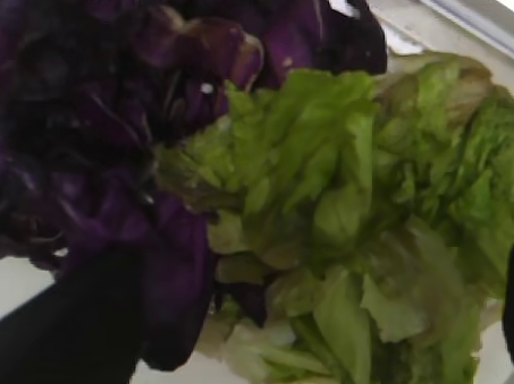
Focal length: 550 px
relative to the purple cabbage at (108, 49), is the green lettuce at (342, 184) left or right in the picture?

right

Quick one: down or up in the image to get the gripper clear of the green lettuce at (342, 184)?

down

